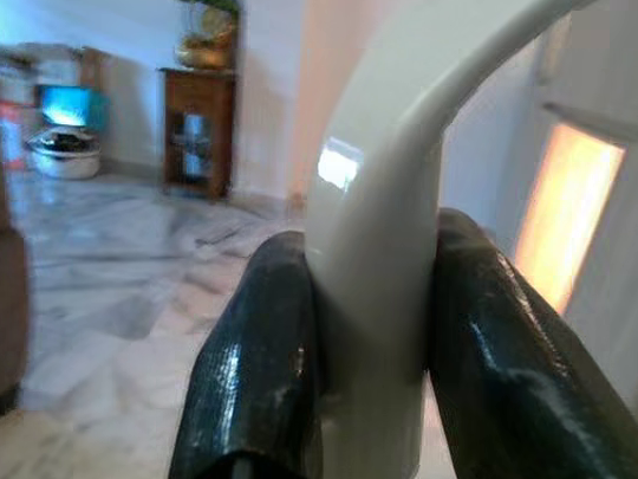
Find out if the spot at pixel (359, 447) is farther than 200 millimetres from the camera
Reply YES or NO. NO
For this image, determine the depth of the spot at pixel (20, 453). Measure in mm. 971 millimetres
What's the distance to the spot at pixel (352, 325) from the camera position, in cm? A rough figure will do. 7 centimetres
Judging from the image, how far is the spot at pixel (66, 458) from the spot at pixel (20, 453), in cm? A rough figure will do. 10 centimetres
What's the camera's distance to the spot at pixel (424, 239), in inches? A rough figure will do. 3 inches
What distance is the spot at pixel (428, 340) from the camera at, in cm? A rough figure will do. 8 centimetres
